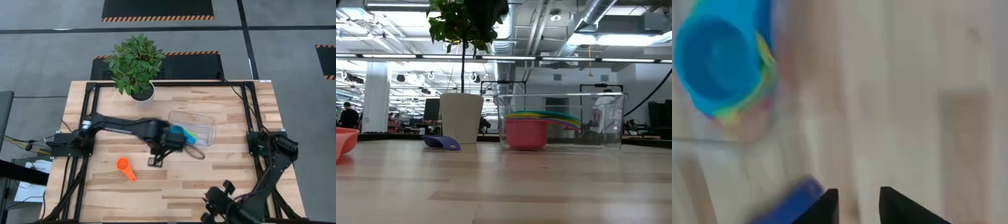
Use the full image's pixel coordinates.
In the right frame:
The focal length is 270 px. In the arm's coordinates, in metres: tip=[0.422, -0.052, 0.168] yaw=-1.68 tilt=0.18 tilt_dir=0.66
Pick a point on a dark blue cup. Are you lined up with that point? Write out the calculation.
Dark blue cup: pixel (777, 221)
Spot straight below the gripper: (865, 134)
Offset right in the picture ≈ -0.093 m
Offset up in the picture ≈ -0.096 m
Picture right, in the arm's axes = (cos(yaw), sin(yaw)) = (cos(-1.68), sin(-1.68)) = (-0.109, -0.994)
Picture up, in the arm's axes = (-sin(yaw), cos(yaw)) = (0.994, -0.109)
Move = offset right · picture right + offset up · picture up = -0.093 · (-0.109, -0.994) + (-0.096) · (0.994, -0.109) = (-0.085, 0.103) m
New position = tip + move = (0.422, -0.052) + (-0.085, 0.103) = (0.337, 0.051) m
Distance to move = √((-0.085)² + 0.103²) = 0.134 m
Lined up (within 0.02 m)? 0.134 ≥ 0.02, so no
